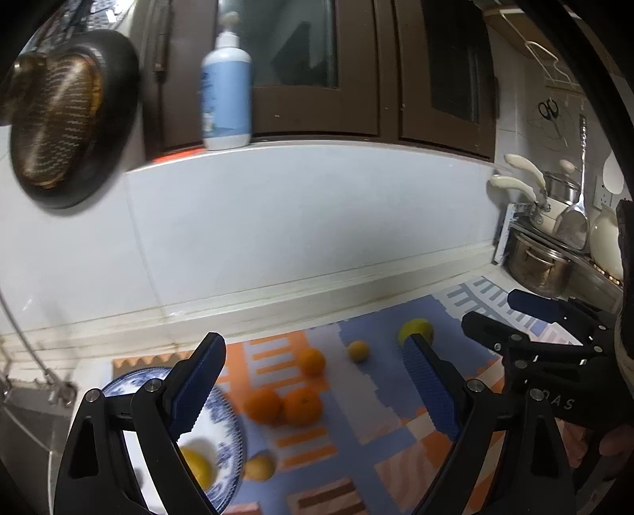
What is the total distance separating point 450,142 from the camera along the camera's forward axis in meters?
0.40

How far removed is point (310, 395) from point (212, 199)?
23.5cm

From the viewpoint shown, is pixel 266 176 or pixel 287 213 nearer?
pixel 266 176

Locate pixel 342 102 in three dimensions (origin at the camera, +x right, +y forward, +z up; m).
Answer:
(0.043, 0.308, 0.256)

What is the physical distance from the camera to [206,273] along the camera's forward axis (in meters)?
0.29

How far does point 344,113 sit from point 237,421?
1.417ft

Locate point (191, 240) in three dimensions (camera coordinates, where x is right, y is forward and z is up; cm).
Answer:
(-14.7, 26.6, 3.5)

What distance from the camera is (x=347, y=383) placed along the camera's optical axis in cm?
26.0

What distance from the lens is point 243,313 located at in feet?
1.06

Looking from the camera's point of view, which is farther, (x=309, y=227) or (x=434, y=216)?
(x=434, y=216)

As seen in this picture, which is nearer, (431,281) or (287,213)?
(287,213)

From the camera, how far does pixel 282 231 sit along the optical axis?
0.997 feet

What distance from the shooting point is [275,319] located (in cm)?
34.4

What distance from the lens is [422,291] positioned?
0.41 m

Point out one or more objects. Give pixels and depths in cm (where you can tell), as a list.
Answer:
- blue-patterned plate (234, 444): 17.8 cm
- smaller orange (312, 361): 26.4 cm
- yellow fruit (196, 466)

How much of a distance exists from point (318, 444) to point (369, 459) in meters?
0.05

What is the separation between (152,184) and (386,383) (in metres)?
0.35

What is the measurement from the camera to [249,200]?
270 mm
